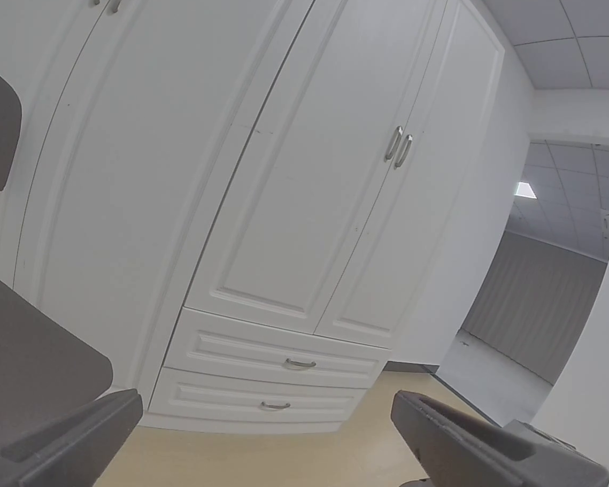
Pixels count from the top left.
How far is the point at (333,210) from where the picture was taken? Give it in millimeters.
733 mm
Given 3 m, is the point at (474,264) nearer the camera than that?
yes
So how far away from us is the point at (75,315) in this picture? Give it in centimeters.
48.8 cm
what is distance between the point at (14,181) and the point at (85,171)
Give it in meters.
0.161 m
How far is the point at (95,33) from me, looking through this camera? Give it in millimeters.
376 mm
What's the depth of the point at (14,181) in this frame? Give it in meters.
0.369 m
